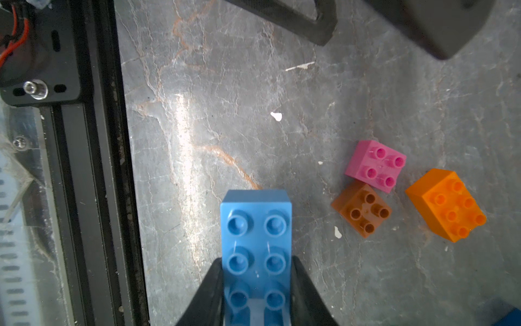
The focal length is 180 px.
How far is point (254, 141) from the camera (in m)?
0.166
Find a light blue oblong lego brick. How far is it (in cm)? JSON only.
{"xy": [255, 226], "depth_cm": 7.8}
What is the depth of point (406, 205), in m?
0.170
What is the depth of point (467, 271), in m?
0.174
